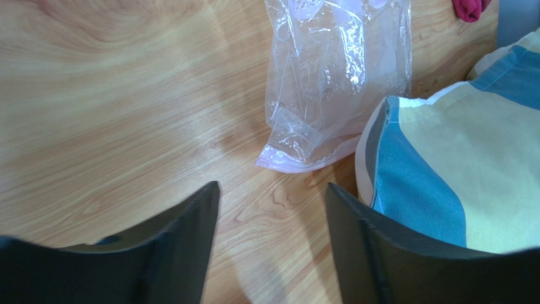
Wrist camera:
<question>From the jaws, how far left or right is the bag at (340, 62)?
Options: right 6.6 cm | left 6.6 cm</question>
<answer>right 6.6 cm</answer>
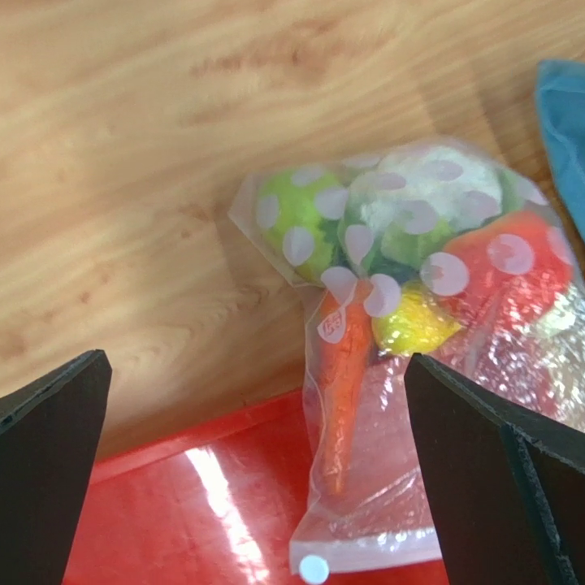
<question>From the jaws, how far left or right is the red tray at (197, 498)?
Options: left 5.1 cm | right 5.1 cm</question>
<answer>left 5.1 cm</answer>
